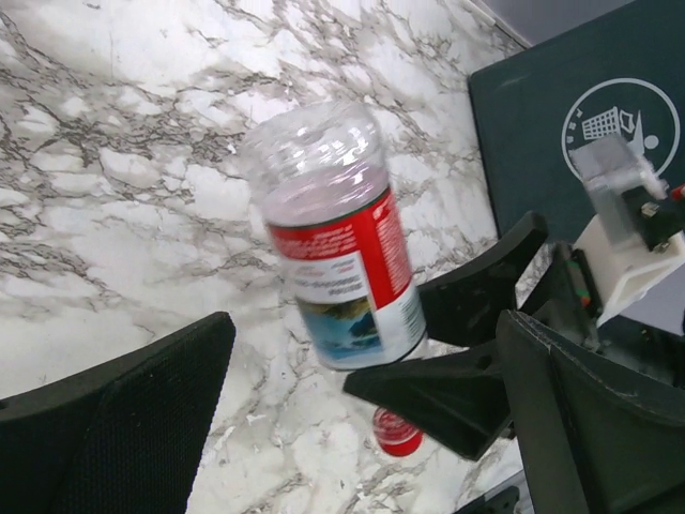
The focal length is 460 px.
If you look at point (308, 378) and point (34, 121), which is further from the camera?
point (308, 378)

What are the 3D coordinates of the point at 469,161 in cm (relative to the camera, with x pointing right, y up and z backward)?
(18.2, 13.7, -65.2)

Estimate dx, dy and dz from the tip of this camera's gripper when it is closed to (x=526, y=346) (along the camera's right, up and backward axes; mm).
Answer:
(42, -3, 30)

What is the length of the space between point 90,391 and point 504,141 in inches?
25.12

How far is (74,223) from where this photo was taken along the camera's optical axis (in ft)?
1.025

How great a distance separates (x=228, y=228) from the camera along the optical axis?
387mm

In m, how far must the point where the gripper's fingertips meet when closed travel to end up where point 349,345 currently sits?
0.085

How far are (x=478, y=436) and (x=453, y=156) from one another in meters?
0.462

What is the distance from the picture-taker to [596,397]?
0.080 m

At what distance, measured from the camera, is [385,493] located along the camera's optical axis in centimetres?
49.3

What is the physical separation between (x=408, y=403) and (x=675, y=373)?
136 mm

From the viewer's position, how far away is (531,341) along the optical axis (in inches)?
4.53

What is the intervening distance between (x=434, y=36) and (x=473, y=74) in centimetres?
8.4

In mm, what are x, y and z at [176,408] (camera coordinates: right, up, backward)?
(-38, -35, -111)

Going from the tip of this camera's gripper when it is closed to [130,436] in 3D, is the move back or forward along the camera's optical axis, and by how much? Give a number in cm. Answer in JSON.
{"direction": "back", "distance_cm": 5.8}

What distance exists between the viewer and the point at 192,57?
374 millimetres

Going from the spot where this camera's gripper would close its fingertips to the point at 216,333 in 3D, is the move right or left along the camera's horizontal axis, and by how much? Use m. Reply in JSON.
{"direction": "left", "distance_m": 0.043}

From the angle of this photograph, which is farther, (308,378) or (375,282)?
(308,378)

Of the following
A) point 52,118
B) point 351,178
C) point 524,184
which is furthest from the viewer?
point 524,184

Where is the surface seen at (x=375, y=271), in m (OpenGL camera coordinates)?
(0.015, -0.007, -0.212)

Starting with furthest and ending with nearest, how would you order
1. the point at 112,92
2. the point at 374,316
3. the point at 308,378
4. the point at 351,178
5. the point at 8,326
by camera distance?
the point at 308,378 > the point at 112,92 > the point at 8,326 > the point at 374,316 > the point at 351,178

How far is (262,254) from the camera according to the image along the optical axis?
1.337ft

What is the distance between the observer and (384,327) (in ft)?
0.745

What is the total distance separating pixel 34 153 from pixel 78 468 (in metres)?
0.284

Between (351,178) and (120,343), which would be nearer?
(351,178)

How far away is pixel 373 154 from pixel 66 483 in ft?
0.520

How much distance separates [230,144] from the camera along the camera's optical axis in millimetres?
393
